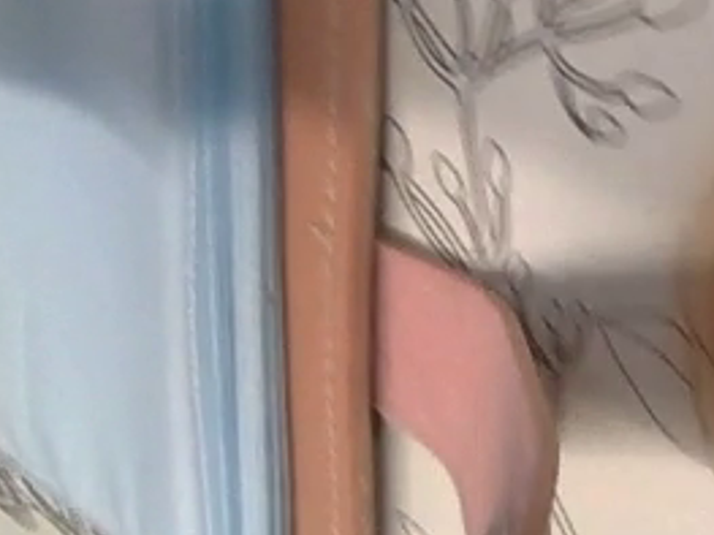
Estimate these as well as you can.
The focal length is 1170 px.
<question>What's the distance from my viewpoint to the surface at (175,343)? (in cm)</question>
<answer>approximately 13.9 cm</answer>
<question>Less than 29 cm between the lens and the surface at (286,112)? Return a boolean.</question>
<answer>true</answer>
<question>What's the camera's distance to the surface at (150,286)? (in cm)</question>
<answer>approximately 13.9 cm</answer>
